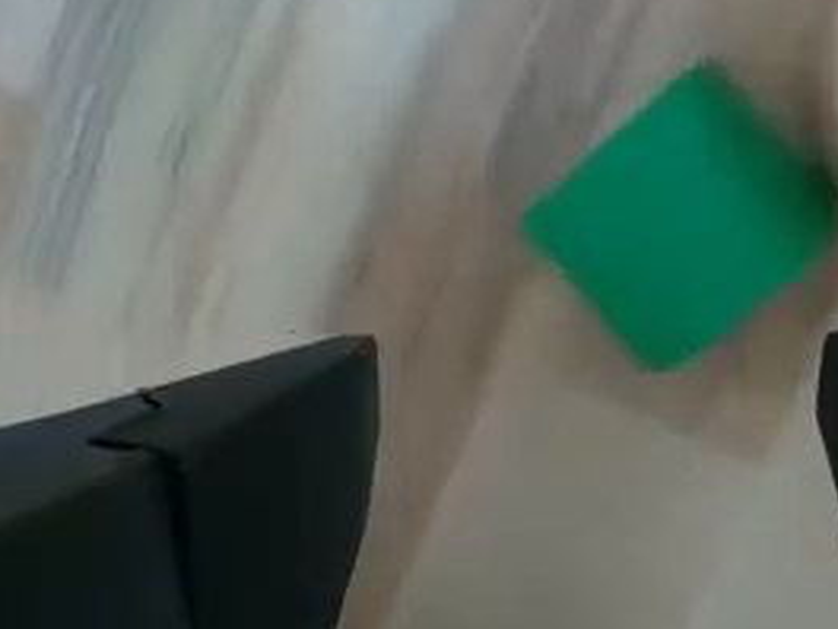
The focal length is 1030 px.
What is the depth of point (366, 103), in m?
0.165
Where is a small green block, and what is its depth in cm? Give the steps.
Position in the image: (684, 220)
Edge pixels: (594, 304), (781, 137)
Apparent size = √((781 − 594)² + (304 − 137)²) = 251 px
Real size ≈ 3.6 cm
Depth = focal length × real size ÷ apparent size = 1030 × 3.6 ÷ 251 = 14.8 cm
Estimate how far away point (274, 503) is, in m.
0.073
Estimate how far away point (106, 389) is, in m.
0.172
